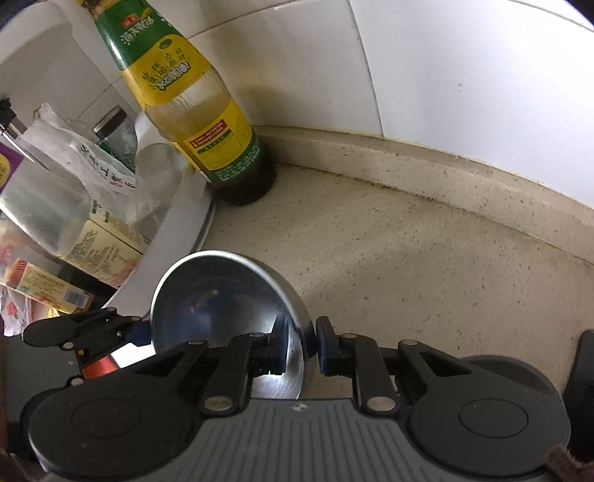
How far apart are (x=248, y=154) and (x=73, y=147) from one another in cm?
18.9

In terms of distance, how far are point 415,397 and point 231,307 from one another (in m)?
0.12

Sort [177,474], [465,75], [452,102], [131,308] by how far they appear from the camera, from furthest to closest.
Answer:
[131,308] → [452,102] → [465,75] → [177,474]

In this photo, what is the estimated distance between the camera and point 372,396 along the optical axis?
58mm

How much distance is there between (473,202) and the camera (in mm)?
180

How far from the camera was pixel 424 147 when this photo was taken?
0.602ft

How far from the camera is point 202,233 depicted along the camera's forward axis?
10.65 inches

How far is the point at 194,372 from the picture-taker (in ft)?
0.24

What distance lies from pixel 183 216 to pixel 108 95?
0.34m

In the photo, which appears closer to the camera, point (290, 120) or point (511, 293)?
point (511, 293)

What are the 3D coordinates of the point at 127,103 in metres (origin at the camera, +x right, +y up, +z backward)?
(-0.287, 0.257, -0.344)

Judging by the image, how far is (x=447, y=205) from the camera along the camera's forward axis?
201mm

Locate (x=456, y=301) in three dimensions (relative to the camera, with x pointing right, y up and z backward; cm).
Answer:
(10.9, -3.1, -16.7)

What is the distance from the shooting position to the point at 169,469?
34 millimetres

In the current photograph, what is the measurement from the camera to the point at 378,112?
180 mm

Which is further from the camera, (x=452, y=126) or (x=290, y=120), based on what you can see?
(x=290, y=120)

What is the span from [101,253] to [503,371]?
0.30 m

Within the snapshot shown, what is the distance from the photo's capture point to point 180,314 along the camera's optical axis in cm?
16.3

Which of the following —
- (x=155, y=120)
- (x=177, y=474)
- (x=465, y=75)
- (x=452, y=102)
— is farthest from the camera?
(x=155, y=120)

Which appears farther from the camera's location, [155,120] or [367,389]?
[155,120]

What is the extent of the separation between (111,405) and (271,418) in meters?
0.04

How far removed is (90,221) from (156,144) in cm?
13.7

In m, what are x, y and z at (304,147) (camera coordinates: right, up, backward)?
(0.005, 0.102, -0.246)
